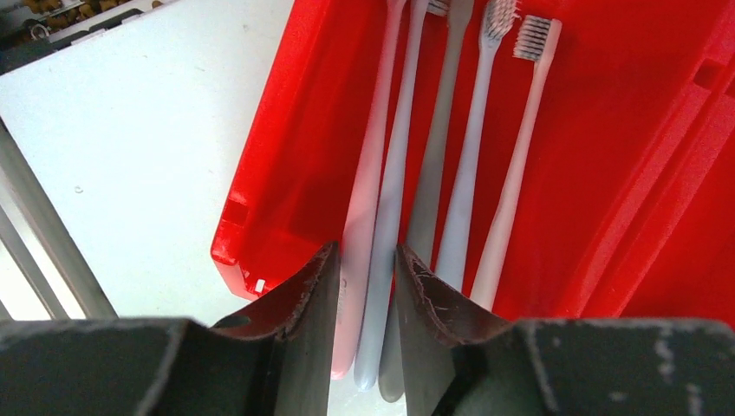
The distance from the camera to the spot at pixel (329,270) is 11.9 centimetres.
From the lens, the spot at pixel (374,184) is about 15.2 centimetres away.
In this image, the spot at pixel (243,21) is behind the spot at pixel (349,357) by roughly 2.5 centimetres.
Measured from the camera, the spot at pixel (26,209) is 19.2 centimetres away.
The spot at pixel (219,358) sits 4.3 centimetres from the camera.
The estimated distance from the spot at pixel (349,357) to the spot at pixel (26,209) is 18.5 centimetres.
